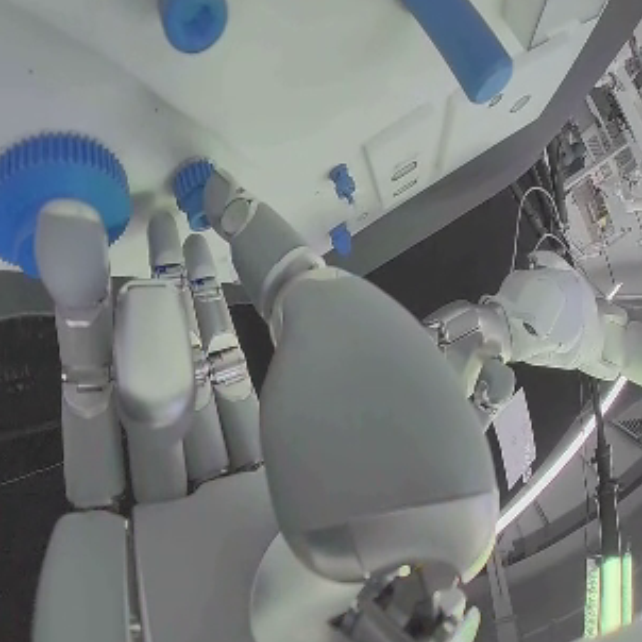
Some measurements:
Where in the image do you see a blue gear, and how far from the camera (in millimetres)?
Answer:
x=52, y=192, 60 mm
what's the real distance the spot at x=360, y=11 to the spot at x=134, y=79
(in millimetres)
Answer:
69 mm
